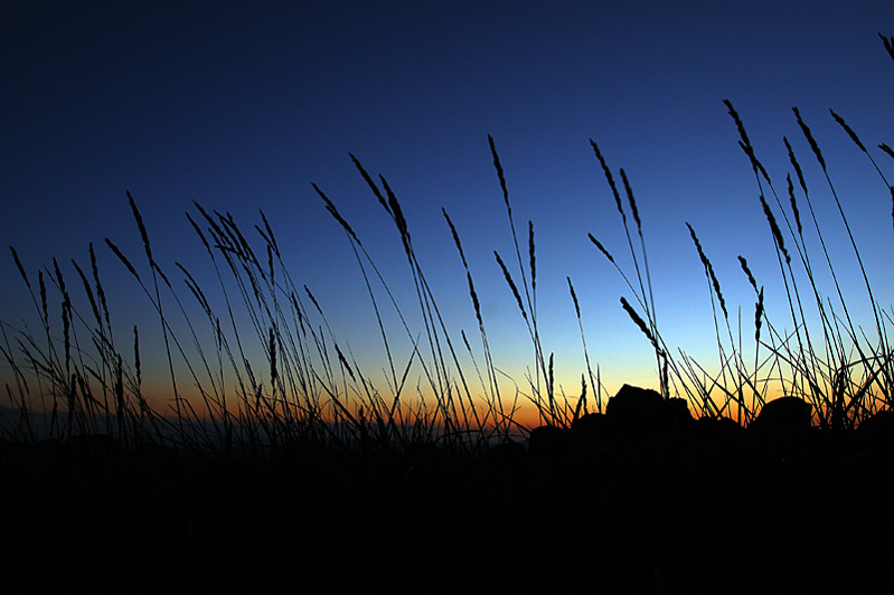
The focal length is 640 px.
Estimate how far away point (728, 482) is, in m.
1.14
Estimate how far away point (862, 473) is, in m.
1.19
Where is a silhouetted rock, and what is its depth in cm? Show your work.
Location: (783, 416)
Edge pixels: (749, 425), (812, 411)
Size in the image = sqrt((812 - 749)**2 + (425 - 411)**2) = 65 px
Real size ~ 15.0 cm
Depth = focal length * real size / size in the image = 640 * 15.0 / 65 = 147.7 cm
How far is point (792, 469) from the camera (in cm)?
119.6
